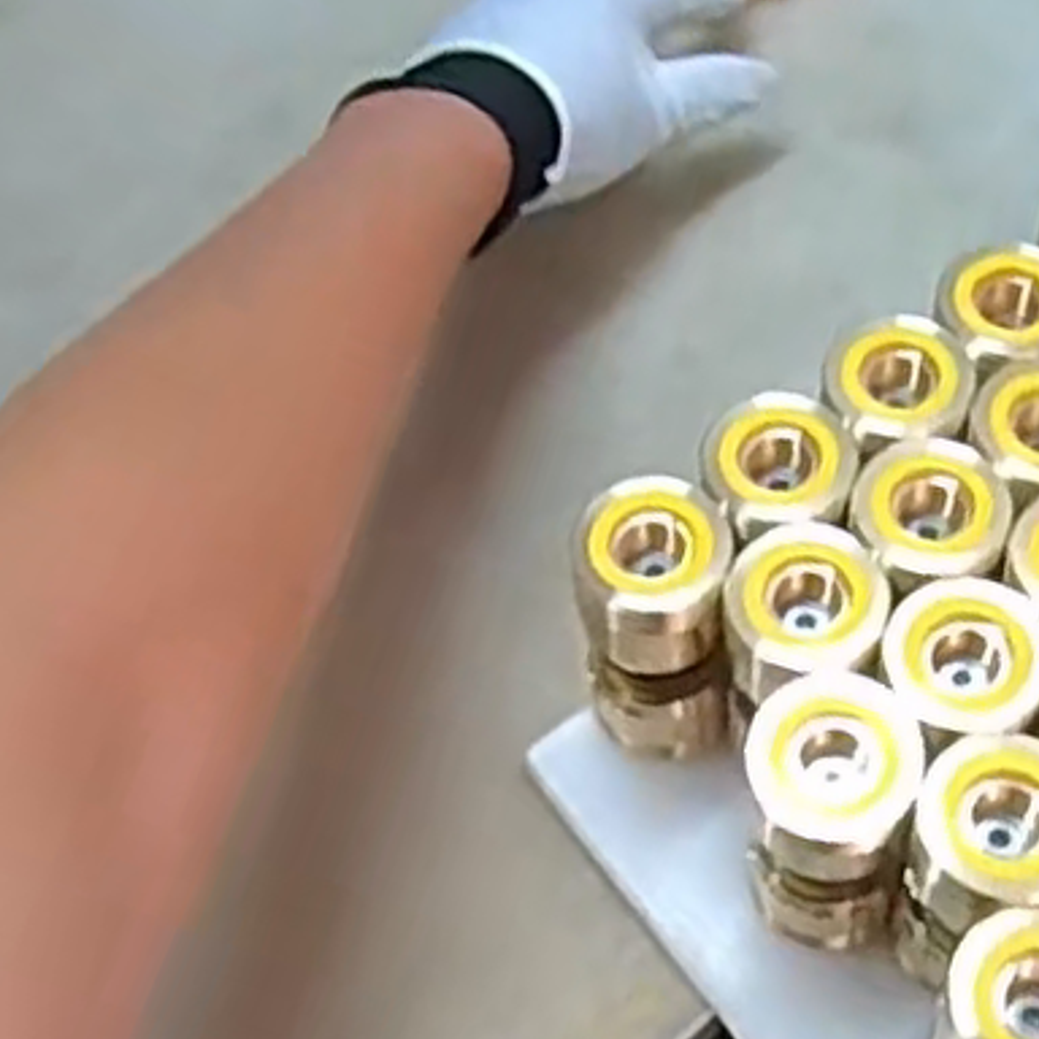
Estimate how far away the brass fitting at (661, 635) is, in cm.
43.6
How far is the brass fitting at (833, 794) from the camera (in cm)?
40.5
